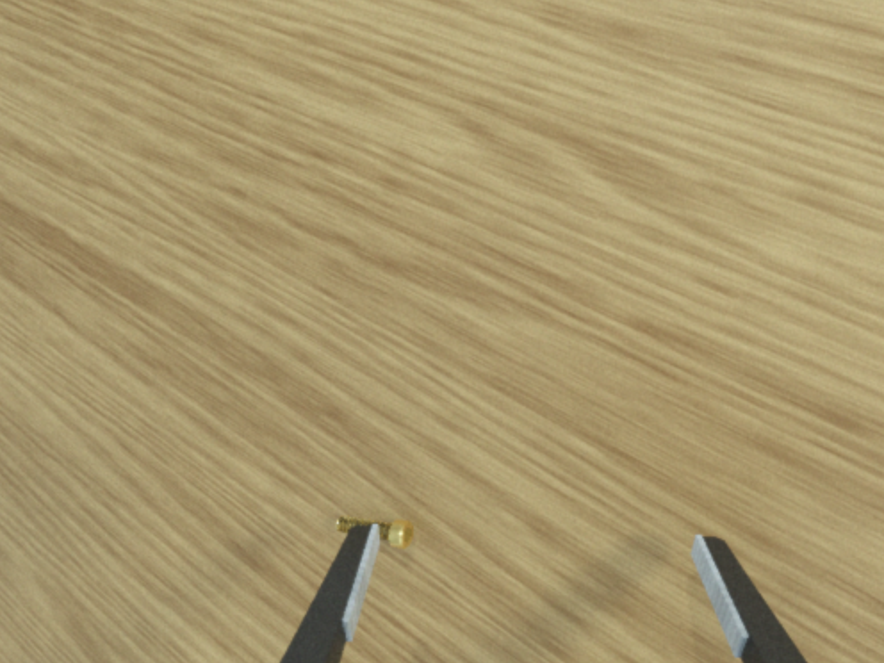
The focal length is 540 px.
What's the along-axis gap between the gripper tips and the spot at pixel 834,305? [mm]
19 millimetres
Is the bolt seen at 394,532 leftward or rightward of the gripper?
left
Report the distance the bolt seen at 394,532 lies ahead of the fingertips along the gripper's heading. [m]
0.023 metres
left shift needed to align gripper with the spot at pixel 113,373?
yes
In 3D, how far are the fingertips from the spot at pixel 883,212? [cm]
9.6 centimetres
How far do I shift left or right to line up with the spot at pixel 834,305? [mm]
60 millimetres right
